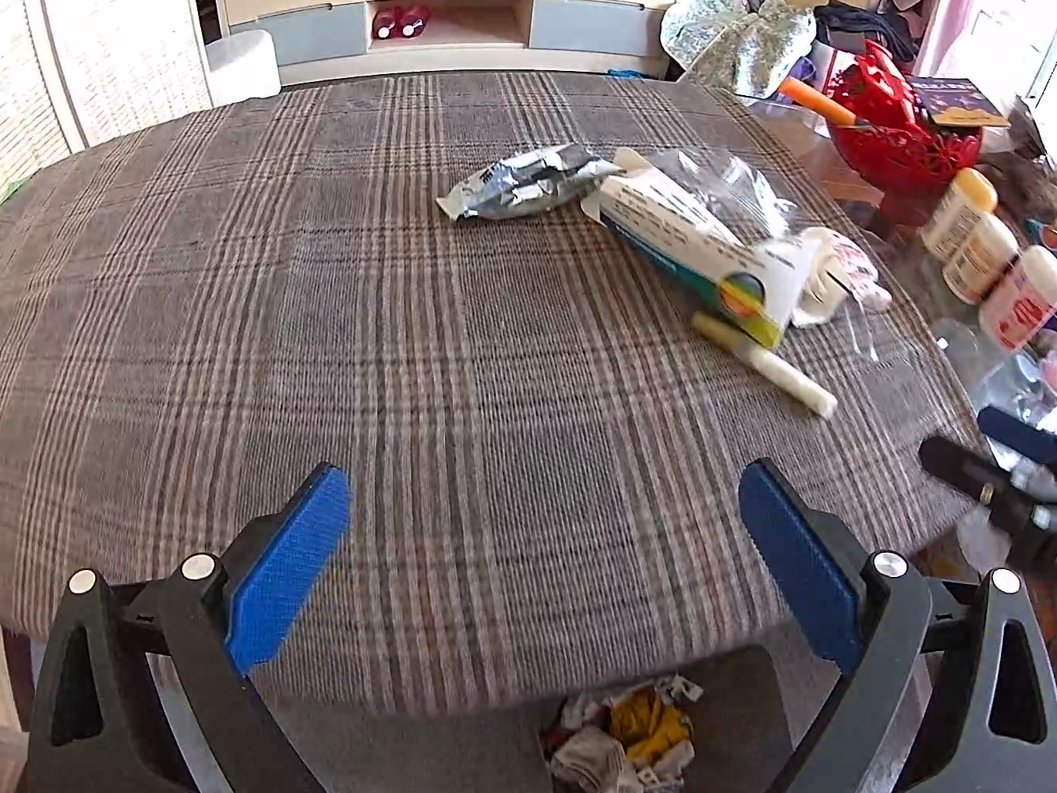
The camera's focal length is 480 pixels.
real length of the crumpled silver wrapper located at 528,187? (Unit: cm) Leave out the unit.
11.4
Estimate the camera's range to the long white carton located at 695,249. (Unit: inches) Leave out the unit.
10.1
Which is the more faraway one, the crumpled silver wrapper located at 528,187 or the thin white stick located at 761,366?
crumpled silver wrapper
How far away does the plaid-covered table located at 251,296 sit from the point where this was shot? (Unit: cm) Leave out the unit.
25.6
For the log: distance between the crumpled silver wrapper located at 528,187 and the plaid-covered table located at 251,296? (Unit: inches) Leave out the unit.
7.6
